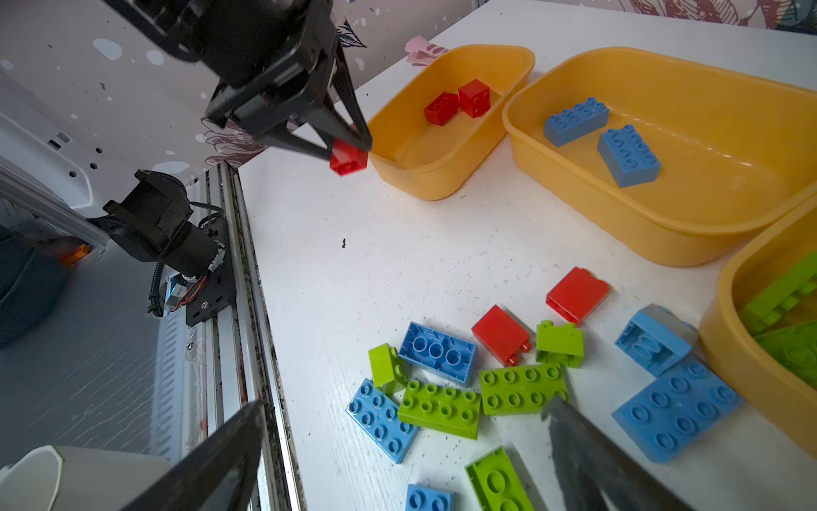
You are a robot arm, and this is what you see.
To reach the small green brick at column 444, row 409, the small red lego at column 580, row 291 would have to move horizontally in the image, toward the left.
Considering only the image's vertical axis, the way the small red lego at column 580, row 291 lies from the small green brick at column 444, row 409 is up.
